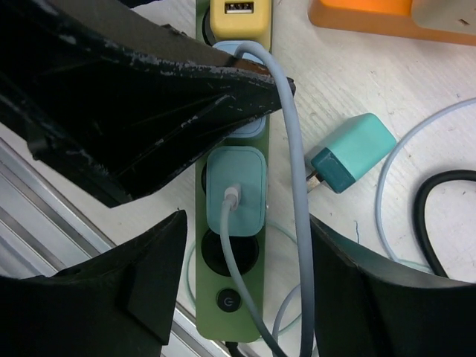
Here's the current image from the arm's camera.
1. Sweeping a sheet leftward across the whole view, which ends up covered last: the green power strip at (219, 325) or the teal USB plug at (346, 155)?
the green power strip
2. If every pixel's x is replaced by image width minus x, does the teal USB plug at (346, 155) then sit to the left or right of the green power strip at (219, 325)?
left
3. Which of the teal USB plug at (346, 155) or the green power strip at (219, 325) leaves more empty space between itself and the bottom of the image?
the teal USB plug
